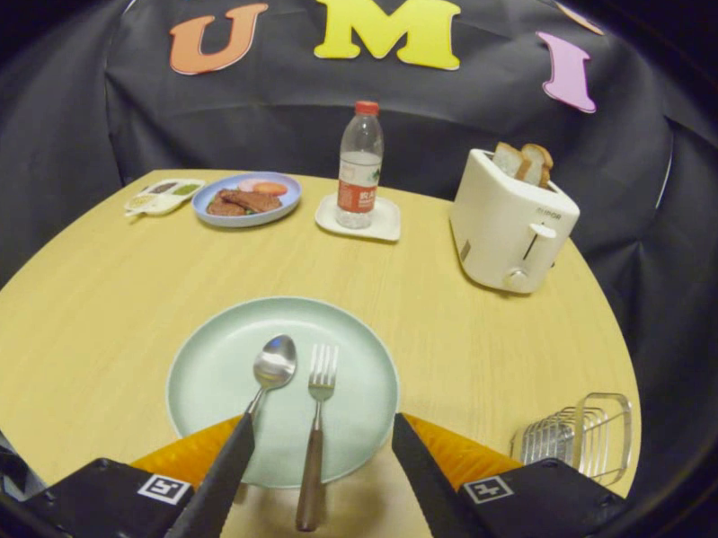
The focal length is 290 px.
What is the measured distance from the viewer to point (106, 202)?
1.645 ft

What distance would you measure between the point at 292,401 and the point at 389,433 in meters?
0.09

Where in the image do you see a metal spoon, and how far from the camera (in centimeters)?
(272, 363), 24.1 centimeters

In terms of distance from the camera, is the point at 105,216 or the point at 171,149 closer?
the point at 105,216

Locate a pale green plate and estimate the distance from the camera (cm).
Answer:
(211,388), 21.3 cm

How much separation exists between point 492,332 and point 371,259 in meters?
0.20

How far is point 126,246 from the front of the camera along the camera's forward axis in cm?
36.7

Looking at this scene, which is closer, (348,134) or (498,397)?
(498,397)

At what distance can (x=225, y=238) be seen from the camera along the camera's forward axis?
412 millimetres

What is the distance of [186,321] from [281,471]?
8.25 inches

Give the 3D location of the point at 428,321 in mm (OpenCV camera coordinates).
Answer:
(81, 69, 326)

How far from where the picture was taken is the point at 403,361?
0.904ft

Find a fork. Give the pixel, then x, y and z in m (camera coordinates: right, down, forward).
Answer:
[314, 432], at (-0.032, 0.146, 0.191)

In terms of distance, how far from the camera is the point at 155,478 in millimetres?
49

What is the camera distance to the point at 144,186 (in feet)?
1.89

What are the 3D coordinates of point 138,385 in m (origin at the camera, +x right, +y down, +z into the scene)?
(-0.213, 0.127, 0.198)

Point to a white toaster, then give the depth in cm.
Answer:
[509,227], 32.2 cm

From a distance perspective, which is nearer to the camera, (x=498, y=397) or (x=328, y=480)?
(x=328, y=480)

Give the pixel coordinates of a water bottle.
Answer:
[361, 166]

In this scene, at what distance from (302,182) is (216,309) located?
426mm

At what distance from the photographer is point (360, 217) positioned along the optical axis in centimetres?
45.7

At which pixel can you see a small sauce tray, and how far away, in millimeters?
[161, 197], 482 millimeters

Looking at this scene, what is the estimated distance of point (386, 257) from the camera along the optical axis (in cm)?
42.0
